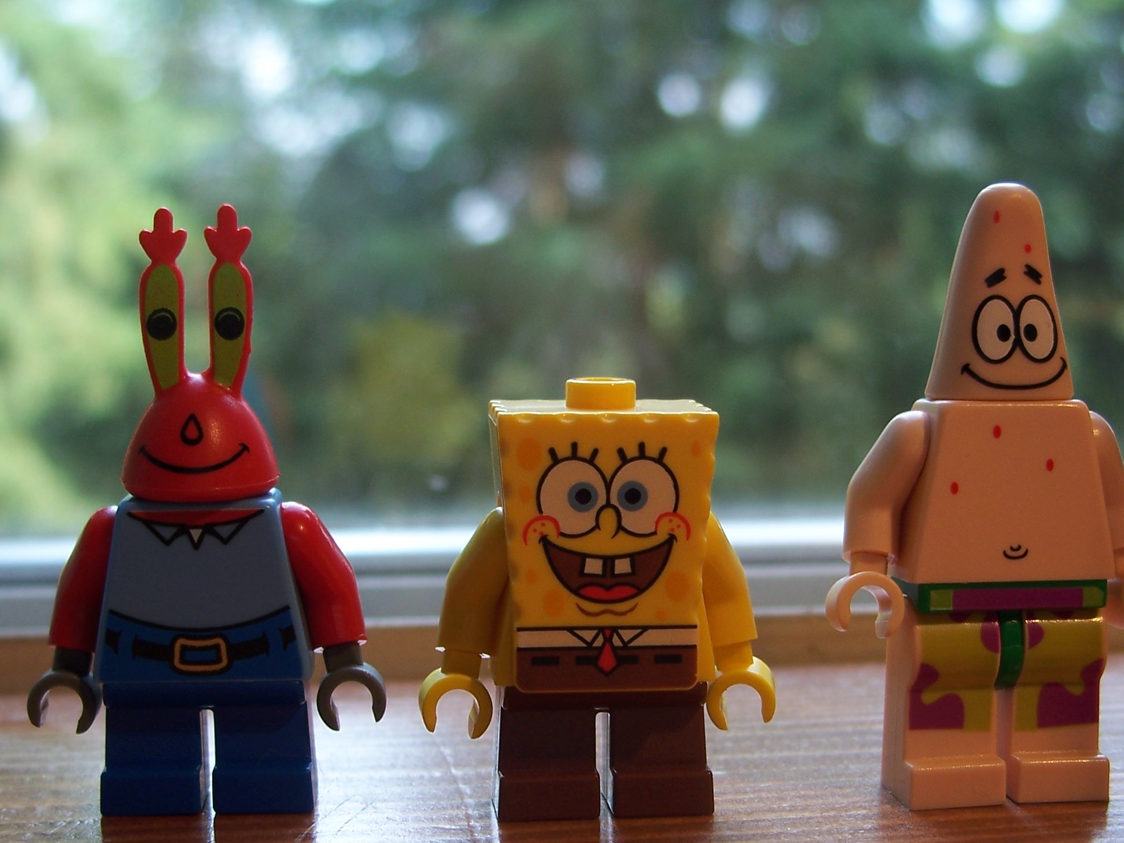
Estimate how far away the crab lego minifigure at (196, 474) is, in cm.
14.9
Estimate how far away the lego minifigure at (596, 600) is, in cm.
14.8
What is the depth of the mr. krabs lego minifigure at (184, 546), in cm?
14.9
